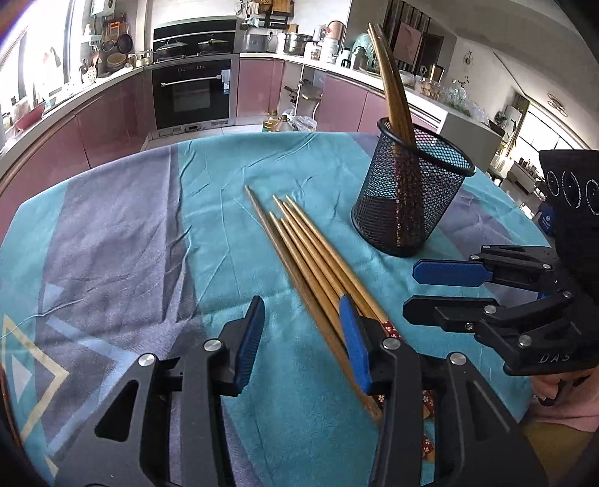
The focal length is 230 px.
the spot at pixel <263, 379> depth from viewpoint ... 10.1 cm.
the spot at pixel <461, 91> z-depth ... 68.0 cm.
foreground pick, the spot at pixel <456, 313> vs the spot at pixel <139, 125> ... The spot at pixel <456, 313>.
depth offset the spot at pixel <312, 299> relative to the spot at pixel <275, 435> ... 5.6 cm.
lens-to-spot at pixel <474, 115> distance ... 70.7 cm.
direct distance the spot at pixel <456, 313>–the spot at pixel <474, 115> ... 113.1 cm.
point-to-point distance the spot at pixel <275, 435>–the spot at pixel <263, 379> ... 3.2 cm.
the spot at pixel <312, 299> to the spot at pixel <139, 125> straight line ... 208.5 cm.
